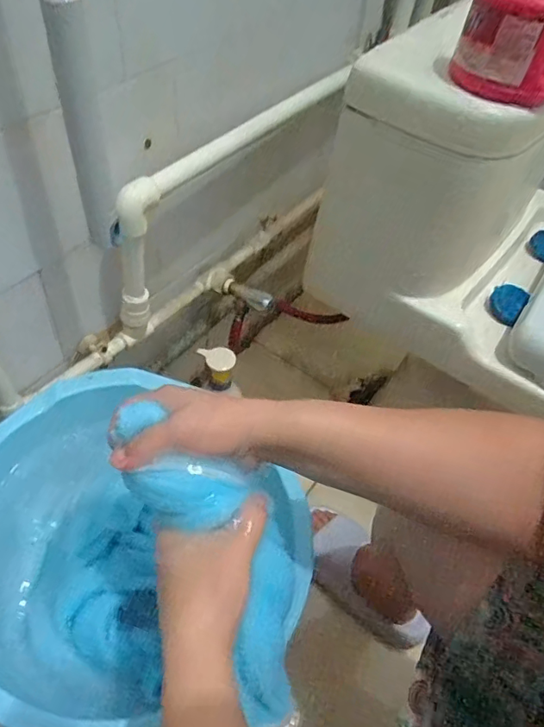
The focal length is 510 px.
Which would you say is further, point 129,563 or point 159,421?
point 129,563

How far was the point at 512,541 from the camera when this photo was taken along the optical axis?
0.348 metres

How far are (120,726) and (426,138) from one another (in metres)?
0.572

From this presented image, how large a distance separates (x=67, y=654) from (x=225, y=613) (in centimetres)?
23.0

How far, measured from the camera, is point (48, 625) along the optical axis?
454 mm

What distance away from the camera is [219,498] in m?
0.345

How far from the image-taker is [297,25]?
1.006 metres

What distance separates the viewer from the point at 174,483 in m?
0.341

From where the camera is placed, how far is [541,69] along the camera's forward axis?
0.495 meters

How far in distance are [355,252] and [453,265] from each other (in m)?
0.141

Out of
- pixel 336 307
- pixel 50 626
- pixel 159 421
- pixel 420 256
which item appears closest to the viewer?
pixel 159 421

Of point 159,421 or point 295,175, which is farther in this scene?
point 295,175

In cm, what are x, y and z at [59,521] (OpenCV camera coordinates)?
(-22.1, 16.6, 51.1)

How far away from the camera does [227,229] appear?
3.052 ft

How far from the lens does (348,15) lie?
3.089ft

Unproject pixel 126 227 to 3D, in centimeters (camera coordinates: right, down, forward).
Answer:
(-16.3, -14.8, 56.5)

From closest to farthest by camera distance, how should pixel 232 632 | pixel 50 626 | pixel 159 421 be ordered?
1. pixel 232 632
2. pixel 159 421
3. pixel 50 626

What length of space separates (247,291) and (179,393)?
41.0 centimetres

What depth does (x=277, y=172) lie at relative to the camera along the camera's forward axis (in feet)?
2.881

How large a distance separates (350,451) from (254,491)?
75mm

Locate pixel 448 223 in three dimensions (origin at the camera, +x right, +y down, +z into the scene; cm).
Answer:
(21.6, -17.0, 66.0)

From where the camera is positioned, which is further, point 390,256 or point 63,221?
point 390,256

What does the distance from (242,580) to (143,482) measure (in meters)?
0.093
